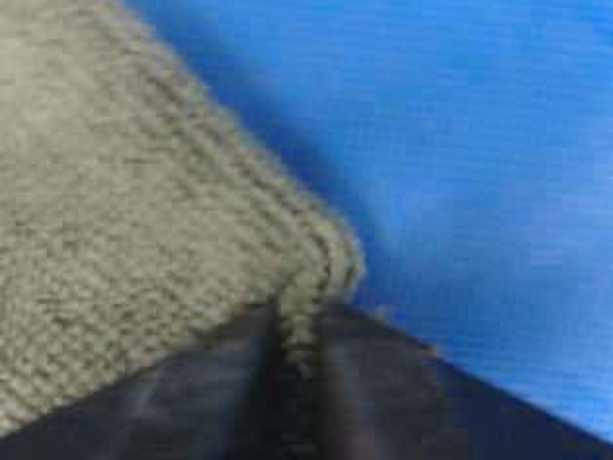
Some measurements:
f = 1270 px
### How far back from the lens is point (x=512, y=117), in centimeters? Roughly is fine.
16 centimeters

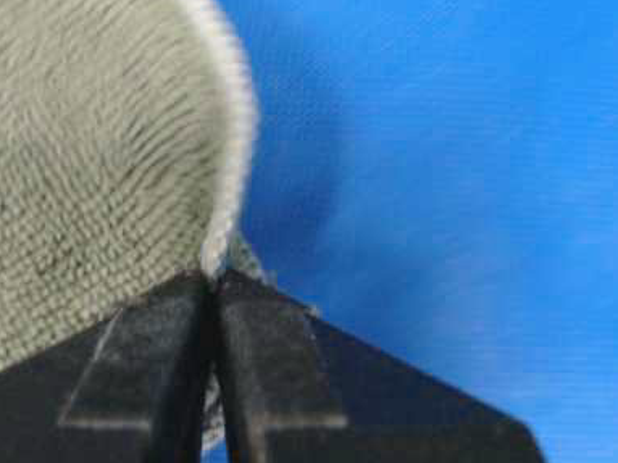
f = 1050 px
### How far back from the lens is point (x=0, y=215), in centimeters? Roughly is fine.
18 centimeters

